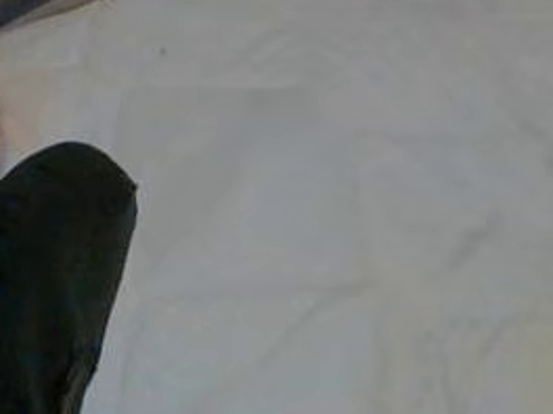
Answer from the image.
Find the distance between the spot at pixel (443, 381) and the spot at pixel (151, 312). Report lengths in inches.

4.3 inches

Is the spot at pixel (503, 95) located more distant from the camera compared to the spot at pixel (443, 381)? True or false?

true

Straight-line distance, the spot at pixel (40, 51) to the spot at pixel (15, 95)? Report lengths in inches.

1.5 inches

